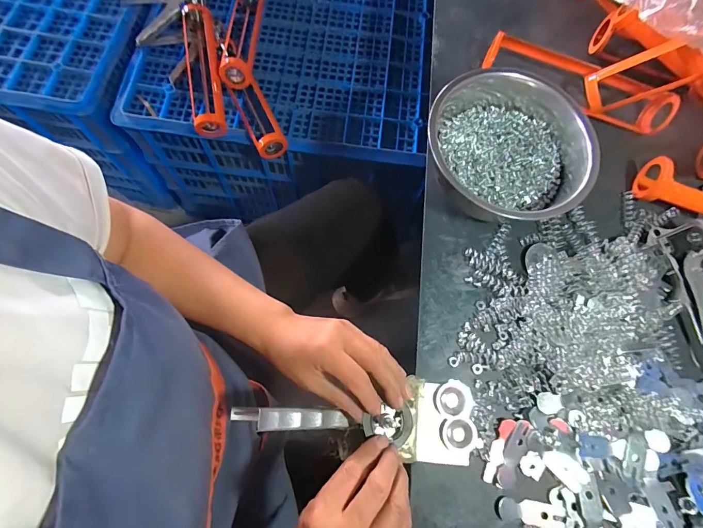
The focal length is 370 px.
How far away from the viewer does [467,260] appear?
429mm

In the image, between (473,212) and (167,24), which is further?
(167,24)

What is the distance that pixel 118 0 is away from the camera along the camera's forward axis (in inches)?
30.58

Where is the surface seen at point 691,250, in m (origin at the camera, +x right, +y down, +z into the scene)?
(0.401, -0.016, 0.433)

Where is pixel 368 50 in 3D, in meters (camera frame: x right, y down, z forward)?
(0.036, -0.447, 0.771)

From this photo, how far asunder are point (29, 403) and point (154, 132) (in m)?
0.618

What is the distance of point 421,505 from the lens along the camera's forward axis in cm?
35.1

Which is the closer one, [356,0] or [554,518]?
[554,518]

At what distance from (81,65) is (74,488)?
0.813m

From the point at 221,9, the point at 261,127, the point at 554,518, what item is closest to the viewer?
the point at 554,518

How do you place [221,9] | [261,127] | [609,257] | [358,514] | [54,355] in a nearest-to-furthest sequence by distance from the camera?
[54,355]
[358,514]
[609,257]
[261,127]
[221,9]

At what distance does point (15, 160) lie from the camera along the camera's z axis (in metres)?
0.224

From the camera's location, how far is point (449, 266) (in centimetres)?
42.7

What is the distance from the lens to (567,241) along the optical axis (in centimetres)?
43.9

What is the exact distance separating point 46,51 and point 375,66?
0.644 m

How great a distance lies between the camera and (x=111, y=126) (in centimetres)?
73.9

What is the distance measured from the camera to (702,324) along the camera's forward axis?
41.6cm

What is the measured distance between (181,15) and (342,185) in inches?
19.58

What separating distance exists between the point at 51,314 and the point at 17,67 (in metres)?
0.812

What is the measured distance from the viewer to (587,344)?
1.232 feet

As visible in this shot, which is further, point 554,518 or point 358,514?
point 554,518

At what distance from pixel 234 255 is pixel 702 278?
0.557m

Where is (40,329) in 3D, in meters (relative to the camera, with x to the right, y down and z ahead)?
(-0.166, 0.035, 0.196)
